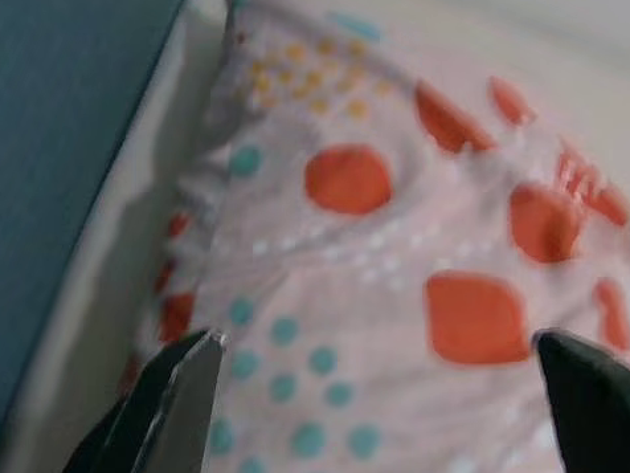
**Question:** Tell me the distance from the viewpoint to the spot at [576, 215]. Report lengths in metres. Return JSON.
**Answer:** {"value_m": 0.352}

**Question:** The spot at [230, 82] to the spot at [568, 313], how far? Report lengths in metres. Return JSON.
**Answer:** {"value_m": 0.272}

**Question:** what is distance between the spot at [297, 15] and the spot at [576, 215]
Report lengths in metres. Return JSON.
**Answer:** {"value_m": 0.250}

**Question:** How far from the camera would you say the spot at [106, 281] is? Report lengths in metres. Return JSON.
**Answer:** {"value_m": 0.347}

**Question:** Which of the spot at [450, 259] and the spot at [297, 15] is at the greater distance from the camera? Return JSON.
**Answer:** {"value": "spot at [297, 15]"}

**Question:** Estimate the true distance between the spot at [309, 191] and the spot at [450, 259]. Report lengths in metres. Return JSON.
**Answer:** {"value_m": 0.089}

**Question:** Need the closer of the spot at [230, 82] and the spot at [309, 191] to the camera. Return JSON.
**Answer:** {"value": "spot at [309, 191]"}

